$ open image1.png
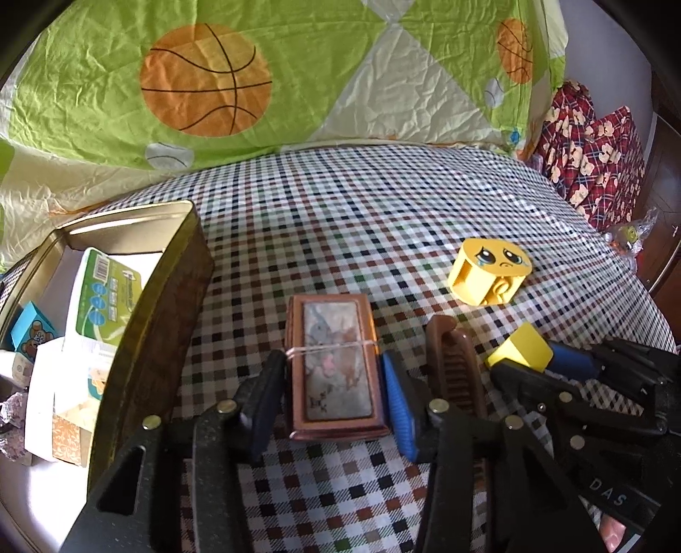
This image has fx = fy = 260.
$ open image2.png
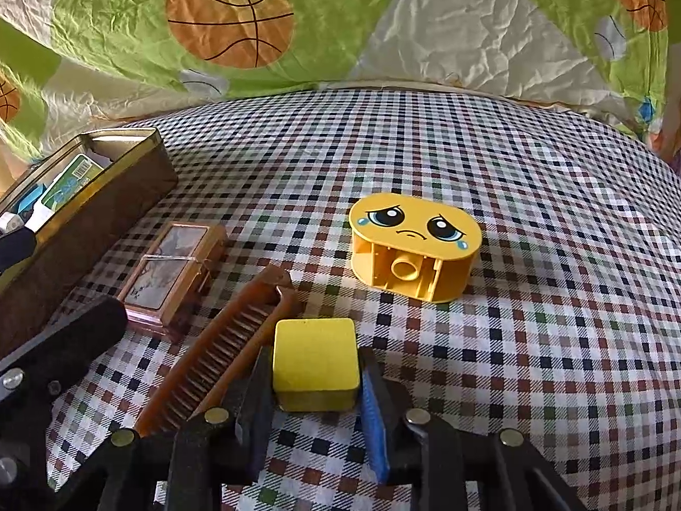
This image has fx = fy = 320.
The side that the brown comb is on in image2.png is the left.
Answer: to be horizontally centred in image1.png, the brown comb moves left.
